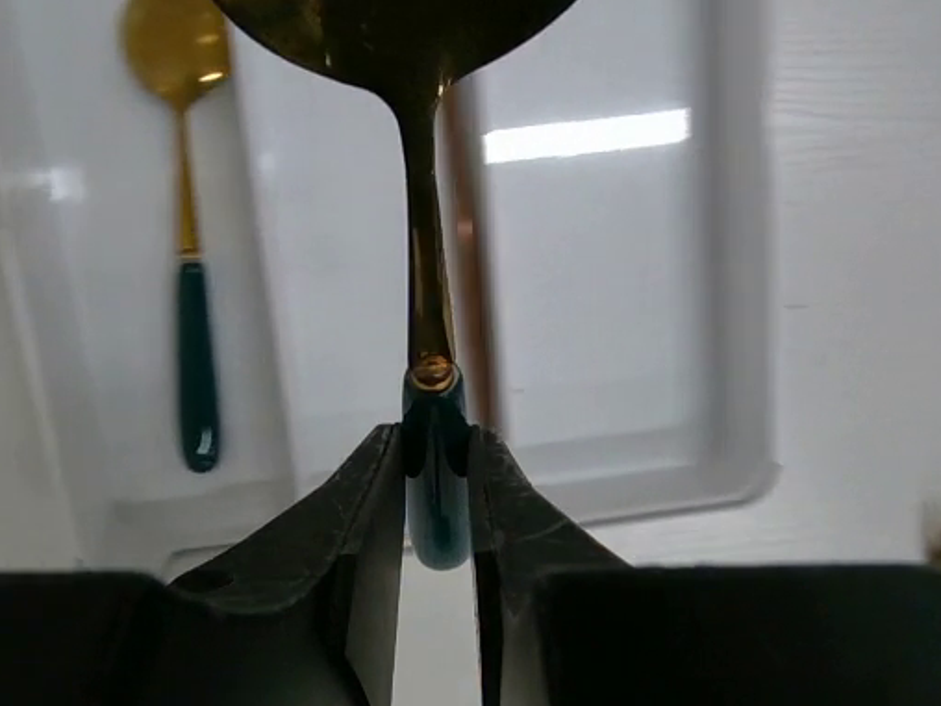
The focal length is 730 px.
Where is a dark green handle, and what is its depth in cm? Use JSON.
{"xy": [195, 351], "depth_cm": 27.6}
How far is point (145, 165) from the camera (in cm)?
27.0
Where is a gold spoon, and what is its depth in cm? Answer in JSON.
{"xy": [171, 26], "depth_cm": 25.6}
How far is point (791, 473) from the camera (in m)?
0.338
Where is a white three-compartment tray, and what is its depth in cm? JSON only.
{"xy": [619, 138], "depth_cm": 29.3}
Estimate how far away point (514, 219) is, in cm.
29.4
